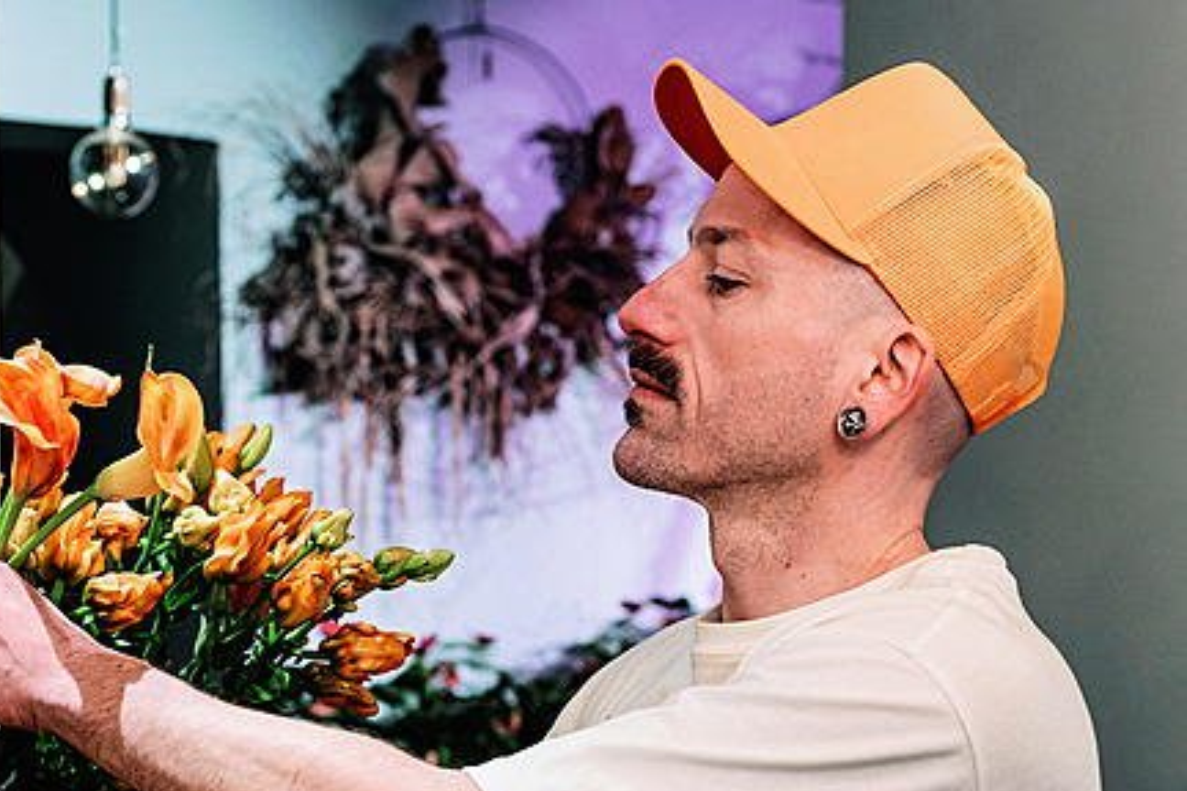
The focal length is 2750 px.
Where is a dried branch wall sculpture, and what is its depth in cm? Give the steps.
Position in the image: (441, 259)
Edges: (276, 254), (638, 270)
Span in pixels = sqrt((638 - 276)**2 + (270 - 254)**2) = 362 px
True span ~ 41.0 cm
Depth = focal length * true span / span in pixels = 2750 * 41.0 / 362 = 311.5 cm
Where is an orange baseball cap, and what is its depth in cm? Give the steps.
Position in the image: (908, 212)
Edges: (677, 59), (1056, 333)
Span in pixels = sqrt((1056 - 677)**2 + (333 - 59)**2) = 468 px
True span ~ 28.7 cm
Depth = focal length * true span / span in pixels = 2750 * 28.7 / 468 = 168.6 cm
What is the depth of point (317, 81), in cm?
302.7
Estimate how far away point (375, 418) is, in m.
3.10
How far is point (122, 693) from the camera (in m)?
1.58
